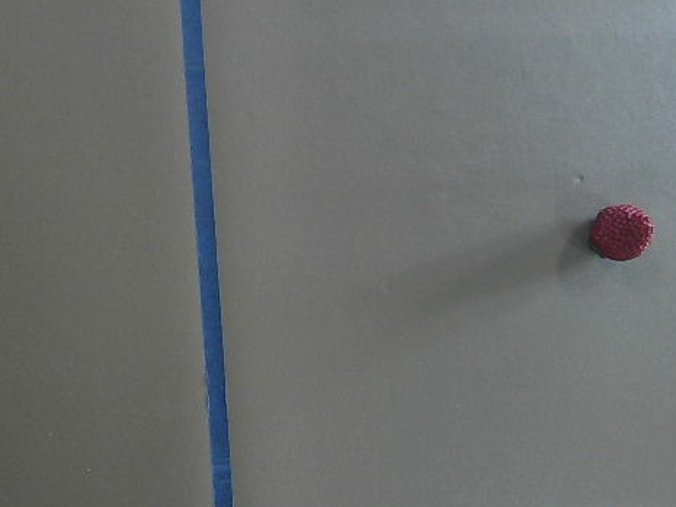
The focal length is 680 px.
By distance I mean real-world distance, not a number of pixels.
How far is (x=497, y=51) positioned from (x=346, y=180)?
0.106 meters

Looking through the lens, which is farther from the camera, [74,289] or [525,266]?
[525,266]

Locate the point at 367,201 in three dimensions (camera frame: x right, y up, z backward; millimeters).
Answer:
(15, 27, -353)

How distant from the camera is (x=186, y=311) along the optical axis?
0.338 metres

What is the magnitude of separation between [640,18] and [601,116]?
58 millimetres

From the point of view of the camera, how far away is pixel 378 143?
1.156ft

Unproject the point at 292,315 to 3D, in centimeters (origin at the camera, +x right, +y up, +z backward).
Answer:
(-2.3, -3.2, -34.9)

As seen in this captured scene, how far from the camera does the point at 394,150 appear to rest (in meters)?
0.354

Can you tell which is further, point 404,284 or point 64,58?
point 404,284

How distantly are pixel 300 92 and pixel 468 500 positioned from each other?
238 mm

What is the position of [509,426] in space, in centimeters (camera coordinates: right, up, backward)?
(9.4, -9.5, -37.8)

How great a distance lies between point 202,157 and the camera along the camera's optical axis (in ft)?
1.098

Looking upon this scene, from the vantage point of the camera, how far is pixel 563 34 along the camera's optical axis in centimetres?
36.9

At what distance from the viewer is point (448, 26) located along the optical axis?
1.166 ft

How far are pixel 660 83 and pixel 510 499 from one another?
0.245 m

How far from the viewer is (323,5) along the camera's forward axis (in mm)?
341

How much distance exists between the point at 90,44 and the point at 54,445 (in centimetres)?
19.8

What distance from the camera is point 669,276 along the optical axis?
1.284 feet

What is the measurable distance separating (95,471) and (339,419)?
0.127m

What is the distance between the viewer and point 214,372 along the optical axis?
343mm
